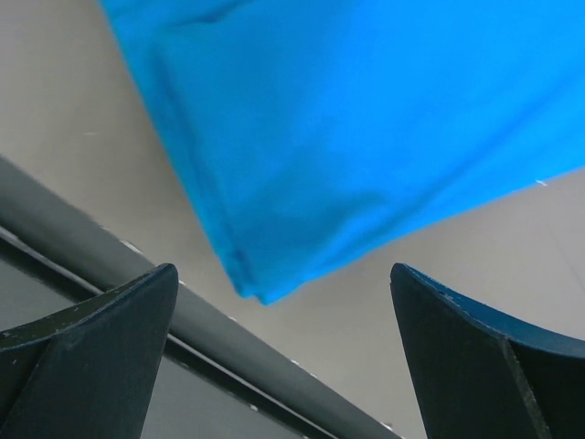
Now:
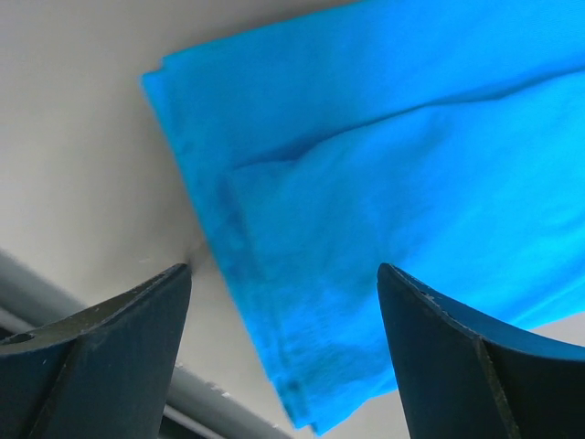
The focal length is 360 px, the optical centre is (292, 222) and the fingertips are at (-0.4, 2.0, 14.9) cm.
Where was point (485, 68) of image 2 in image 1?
out of view
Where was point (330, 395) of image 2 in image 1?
[274, 267]
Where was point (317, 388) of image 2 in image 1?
[262, 259]
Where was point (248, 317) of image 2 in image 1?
[191, 190]
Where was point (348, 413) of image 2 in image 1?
[294, 287]
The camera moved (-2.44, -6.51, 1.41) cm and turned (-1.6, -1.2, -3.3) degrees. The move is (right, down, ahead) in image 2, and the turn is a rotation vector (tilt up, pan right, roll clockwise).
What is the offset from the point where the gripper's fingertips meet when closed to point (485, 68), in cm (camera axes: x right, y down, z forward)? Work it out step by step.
Match in image 1: out of view, so can't triangulate
Depth ≈ 13.5 cm
Right of the camera ≈ 7.4 cm
Down from the camera ≈ -5.9 cm
Offset = (right, down, depth) - fingertips = (7.4, -5.9, 13.5) - (-0.4, 2.0, 14.9) = (7.8, -7.9, -1.4) cm
Would the fingertips close on that exact spot? no
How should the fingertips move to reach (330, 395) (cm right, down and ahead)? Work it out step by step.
Match in image 1: (274, 267)
Lens distortion: small
Corrected for the turn = (274, 267) rotated by (1.6, 1.2, 3.3) degrees = (279, 256)
Disparity in y = 256 - 395 = -139 px
Pixels from centre = 256 - 222 = 34 px
Depth = (focal length × move down - pixels from centre × move ahead) / disparity = (360 × (-6.51) - 34 × 1.41) / (-139) = (-2343.6 - 47.94) / (-139) = -2391.54 / (-139) = 17.2 cm
Right of the camera = (x - centre x) × depth / focal length = (330 - 292) × 17.2 / 360 = 1.8 cm
Down from the camera = (y - centre y) × depth / focal length = (395 - 222) × 17.2 / 360 = 8.3 cm
Offset = (right, down, depth) - fingertips = (1.8, 8.3, 17.2) - (-0.4, 2.0, 14.9) = (2.2, 6.3, 2.3) cm
Would the fingertips close on that exact spot? no
